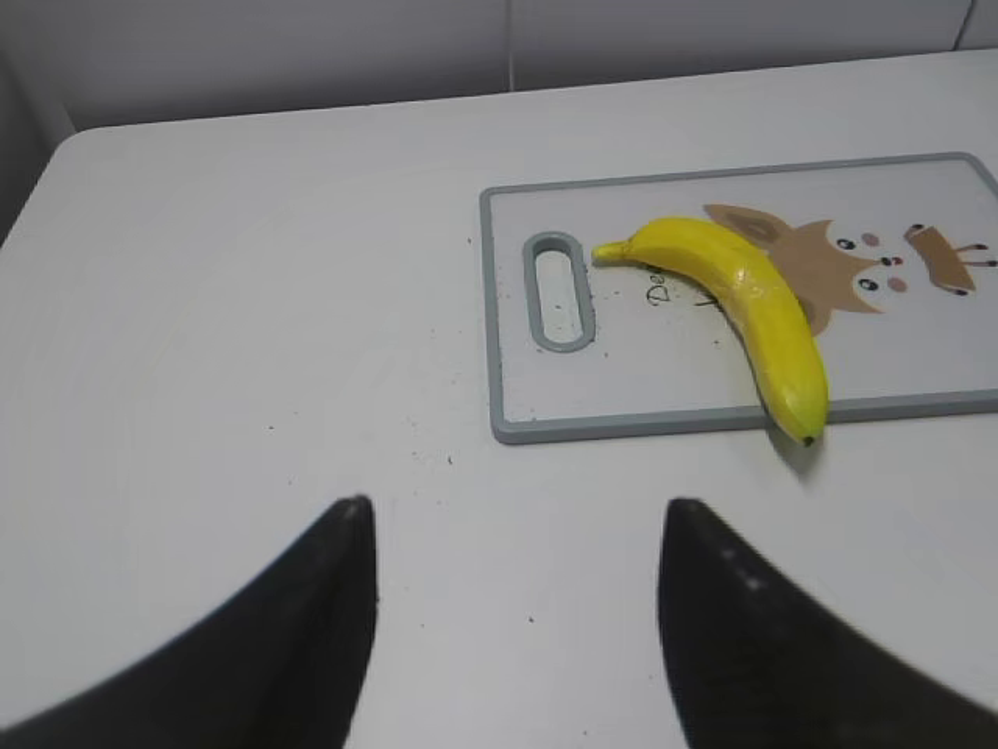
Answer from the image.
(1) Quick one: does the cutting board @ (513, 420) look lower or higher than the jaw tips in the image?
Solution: higher
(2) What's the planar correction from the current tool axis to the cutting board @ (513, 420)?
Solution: 0.1 centimeters right / 11.4 centimeters down
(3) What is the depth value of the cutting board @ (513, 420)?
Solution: about 42.9 centimeters
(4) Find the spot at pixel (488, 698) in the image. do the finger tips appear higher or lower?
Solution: higher
